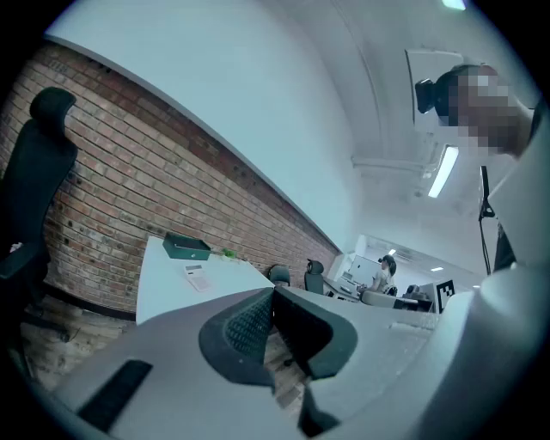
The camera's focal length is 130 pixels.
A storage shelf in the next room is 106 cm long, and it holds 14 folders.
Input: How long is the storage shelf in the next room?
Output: The storage shelf is 106 cm long.
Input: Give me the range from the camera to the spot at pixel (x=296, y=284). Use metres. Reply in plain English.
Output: The spot at pixel (x=296, y=284) lies at roughly 2.060 m from the camera.
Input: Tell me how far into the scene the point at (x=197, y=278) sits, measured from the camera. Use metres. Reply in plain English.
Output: The z-distance from the camera to the point at (x=197, y=278) is 0.517 m.
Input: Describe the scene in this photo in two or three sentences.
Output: A wide-angle view, tilted to one side, shows a room with a brick wall, a white table and several dark office chairs. A dark green box and a paper-like item lie on the table, and the gripper's dark jaws are in the foreground. One person with a blurred-out face is at the upper right, and another is further back.
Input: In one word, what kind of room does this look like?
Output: Office
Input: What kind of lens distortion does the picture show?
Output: Strong fisheye curvature with dark corners
